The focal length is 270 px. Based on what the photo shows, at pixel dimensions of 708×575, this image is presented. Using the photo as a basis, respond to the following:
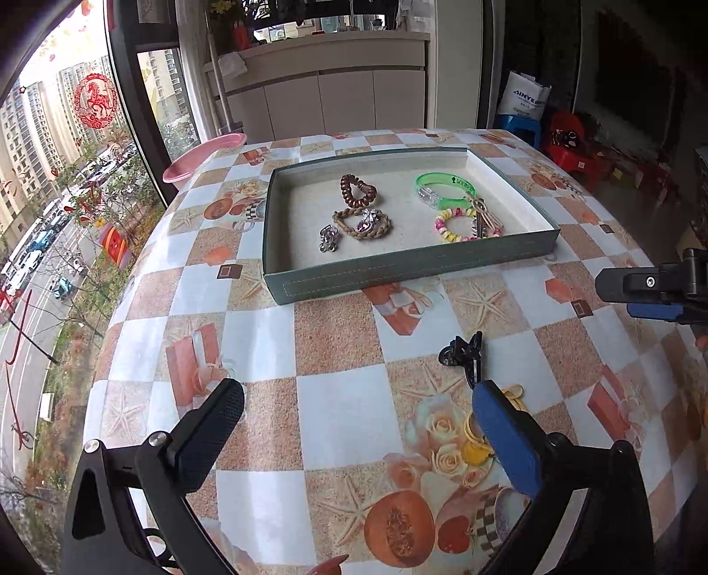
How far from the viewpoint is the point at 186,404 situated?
16.6 centimetres

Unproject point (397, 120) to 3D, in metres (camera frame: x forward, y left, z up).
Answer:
(1.301, -0.232, 1.042)

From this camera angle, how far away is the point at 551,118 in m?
1.22

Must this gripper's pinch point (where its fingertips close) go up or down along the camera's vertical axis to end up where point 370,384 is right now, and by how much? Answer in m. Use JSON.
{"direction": "down", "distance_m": 0.021}

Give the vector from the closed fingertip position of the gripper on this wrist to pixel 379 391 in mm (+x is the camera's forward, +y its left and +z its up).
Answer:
(45, -15, -25)

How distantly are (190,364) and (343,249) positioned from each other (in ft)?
0.57

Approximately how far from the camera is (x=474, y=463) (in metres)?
0.14

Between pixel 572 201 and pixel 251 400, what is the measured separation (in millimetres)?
498

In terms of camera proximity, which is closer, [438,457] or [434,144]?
[438,457]

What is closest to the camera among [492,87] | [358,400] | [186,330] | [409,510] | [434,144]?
[409,510]

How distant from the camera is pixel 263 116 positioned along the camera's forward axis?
1.18m

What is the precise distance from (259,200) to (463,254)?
10.54 inches

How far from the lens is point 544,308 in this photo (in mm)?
204

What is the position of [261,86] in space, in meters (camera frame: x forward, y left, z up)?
(1.028, 0.498, 1.128)

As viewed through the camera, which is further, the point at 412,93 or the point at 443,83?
the point at 412,93

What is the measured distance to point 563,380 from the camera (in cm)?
16.2

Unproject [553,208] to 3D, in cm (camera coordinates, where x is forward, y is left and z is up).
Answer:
(30.1, -28.2, 13.5)

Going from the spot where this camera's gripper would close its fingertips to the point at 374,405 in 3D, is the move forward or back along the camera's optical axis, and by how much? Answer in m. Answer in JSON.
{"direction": "forward", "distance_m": 0.040}

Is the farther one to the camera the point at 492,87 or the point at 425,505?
the point at 492,87

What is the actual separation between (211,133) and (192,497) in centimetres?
164.7

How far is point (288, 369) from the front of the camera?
18.9cm

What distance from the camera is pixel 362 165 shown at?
1.131ft

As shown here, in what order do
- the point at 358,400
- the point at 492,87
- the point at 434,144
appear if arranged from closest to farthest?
the point at 358,400, the point at 434,144, the point at 492,87

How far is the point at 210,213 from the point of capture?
1.034 feet

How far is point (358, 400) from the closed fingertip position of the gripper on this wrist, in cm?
5.2

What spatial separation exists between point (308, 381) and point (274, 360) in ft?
0.10

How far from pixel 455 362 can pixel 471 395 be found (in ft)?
0.09
